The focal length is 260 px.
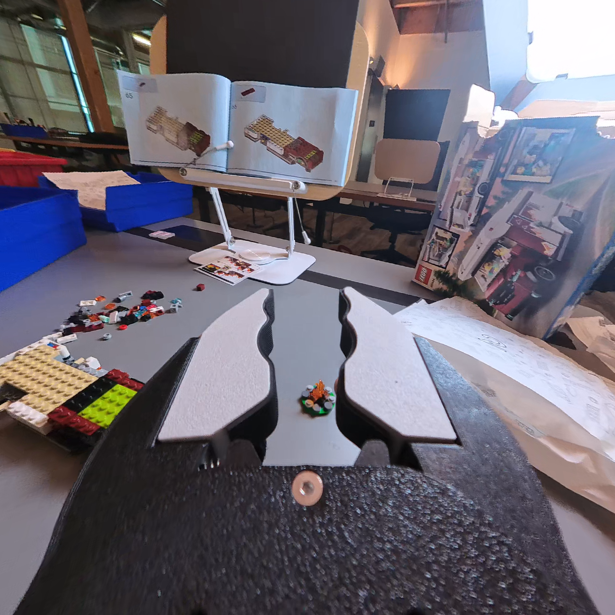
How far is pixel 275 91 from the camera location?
1.237ft

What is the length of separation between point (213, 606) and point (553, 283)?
0.445 meters

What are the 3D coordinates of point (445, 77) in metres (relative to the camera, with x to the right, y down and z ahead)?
(2.249, -3.751, 4.217)

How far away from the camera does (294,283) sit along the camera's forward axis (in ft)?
1.515

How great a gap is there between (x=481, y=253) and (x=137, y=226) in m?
0.766

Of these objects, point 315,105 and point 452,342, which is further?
point 315,105

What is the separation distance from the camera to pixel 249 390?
0.074 metres

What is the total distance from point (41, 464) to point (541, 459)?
1.220ft

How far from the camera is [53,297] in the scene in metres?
0.364

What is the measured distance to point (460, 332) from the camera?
29.6 cm

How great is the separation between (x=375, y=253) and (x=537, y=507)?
2580mm

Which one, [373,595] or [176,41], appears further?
[176,41]

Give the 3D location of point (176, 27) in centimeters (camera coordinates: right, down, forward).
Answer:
(-19.5, -41.8, 38.4)

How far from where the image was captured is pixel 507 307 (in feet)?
1.244

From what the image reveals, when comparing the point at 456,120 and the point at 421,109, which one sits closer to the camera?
the point at 421,109

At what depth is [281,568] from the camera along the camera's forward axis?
0.040 m

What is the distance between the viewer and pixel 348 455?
0.207 meters
